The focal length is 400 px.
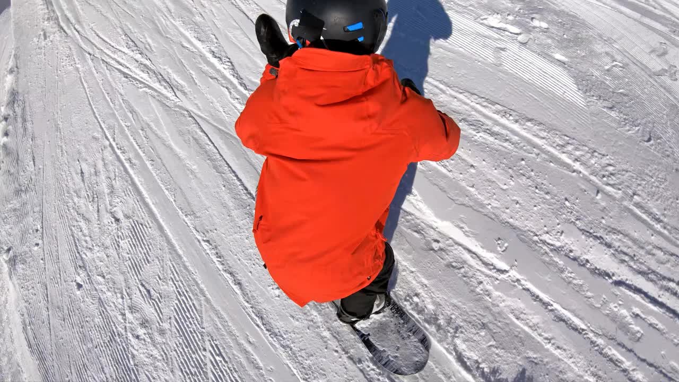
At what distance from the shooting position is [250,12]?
267 cm

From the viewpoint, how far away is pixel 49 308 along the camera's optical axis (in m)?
2.20

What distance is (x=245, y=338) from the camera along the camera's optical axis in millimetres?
1985

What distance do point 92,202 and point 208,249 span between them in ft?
2.69

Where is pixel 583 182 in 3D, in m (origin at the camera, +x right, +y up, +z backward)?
(1.23, 0.04, -2.02)

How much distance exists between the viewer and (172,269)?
2139mm

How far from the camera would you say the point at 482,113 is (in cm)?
219

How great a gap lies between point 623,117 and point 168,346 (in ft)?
8.65

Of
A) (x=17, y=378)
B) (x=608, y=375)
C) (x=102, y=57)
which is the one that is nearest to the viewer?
(x=608, y=375)

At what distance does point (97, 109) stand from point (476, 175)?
2378mm

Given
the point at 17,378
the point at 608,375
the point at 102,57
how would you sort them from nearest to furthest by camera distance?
the point at 608,375, the point at 17,378, the point at 102,57

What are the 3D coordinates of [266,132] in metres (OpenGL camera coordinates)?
(-0.23, 0.18, -1.27)

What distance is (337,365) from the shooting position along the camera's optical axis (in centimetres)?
191

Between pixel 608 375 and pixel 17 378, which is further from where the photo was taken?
pixel 17 378

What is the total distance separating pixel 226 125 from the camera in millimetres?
2387

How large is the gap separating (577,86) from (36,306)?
320 centimetres

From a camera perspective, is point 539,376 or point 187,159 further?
point 187,159

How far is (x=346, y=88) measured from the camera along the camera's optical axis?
1.18 metres

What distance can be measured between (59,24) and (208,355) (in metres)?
2.68

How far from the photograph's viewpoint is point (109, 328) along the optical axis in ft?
6.89

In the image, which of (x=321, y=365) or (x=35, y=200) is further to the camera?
(x=35, y=200)

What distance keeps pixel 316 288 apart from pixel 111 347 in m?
1.39

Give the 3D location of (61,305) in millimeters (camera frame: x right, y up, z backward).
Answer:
(-1510, -623, -2182)
